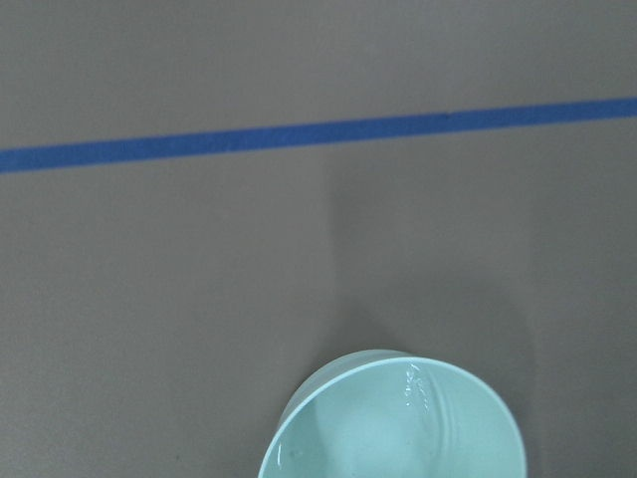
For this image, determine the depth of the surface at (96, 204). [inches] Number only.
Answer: 8.2
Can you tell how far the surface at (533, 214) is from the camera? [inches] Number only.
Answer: 9.5
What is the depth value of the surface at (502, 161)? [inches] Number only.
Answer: 9.3
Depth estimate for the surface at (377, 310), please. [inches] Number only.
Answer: 9.2
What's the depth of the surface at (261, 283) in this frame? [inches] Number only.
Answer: 8.8
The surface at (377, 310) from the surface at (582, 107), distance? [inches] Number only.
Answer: 5.9
